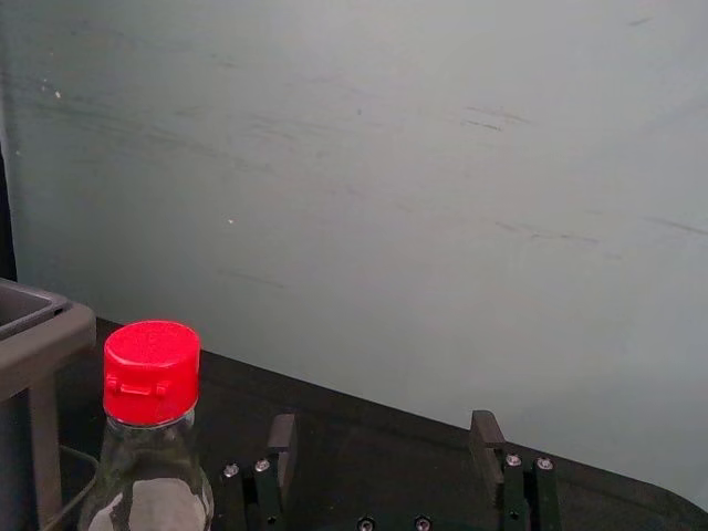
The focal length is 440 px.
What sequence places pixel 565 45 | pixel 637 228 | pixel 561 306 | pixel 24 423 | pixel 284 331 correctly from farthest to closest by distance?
pixel 284 331 > pixel 561 306 > pixel 637 228 > pixel 565 45 > pixel 24 423

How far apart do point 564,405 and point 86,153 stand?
34.52 inches

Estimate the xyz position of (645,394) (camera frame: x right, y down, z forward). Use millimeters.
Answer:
(438, 192, 647)

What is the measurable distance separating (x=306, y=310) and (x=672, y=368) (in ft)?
1.817

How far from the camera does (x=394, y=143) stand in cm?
61.3

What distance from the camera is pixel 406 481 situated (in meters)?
0.329

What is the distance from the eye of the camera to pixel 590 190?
1.893 ft

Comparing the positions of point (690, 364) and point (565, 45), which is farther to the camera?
point (690, 364)

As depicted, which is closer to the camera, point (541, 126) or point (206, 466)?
point (206, 466)

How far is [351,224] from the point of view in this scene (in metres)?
0.663

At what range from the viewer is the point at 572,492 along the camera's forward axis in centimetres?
35.4

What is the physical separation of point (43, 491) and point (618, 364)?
0.701m

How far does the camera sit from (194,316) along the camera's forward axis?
0.777 meters

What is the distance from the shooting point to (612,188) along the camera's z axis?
0.570 meters

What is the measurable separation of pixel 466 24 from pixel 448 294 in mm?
369

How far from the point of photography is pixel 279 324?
2.448ft

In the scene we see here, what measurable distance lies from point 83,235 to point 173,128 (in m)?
0.273

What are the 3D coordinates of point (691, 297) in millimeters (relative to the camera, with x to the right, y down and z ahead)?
(461, 41, 588)

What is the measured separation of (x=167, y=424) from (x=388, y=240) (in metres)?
0.537

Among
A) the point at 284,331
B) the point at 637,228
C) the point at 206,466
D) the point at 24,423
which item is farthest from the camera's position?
the point at 284,331

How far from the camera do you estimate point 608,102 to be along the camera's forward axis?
0.541m

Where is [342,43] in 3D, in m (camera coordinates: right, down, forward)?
(-0.015, -0.302, 0.586)
